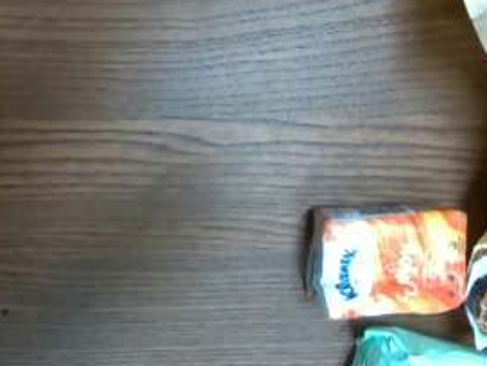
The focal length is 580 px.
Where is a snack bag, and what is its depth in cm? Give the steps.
Location: (385, 252)
Endpoints: (308, 262), (464, 262)
Size in the image = 464 - 308 = 156 px
True size: about 7.9 cm
Distance = focal length * true size / size in the image = 580 * 7.9 / 156 = 29.4 cm
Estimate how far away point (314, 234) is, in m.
0.299
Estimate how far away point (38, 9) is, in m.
0.293
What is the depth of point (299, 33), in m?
0.307
